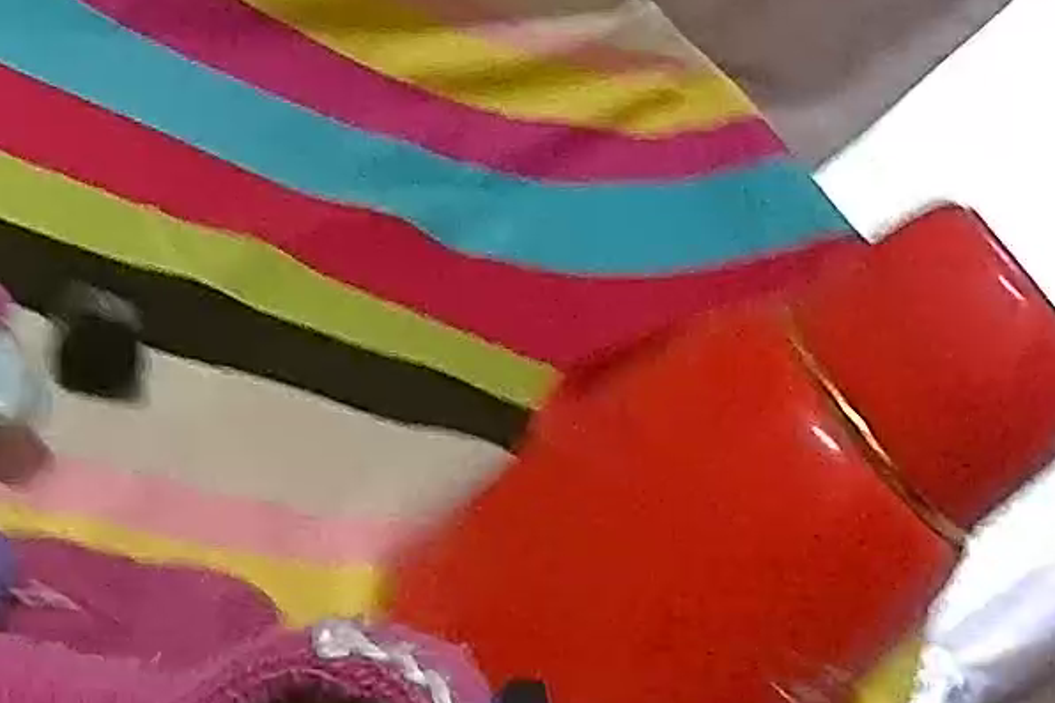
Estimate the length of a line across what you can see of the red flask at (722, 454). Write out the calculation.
Real span ≈ 11.8 cm
Endpoints: (625, 357), (903, 635)
Span in the image = √((903 − 625)² + (635 − 357)²) = 393 px
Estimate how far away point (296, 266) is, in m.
0.486
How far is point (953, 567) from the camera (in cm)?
29.0
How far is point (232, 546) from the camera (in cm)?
34.3
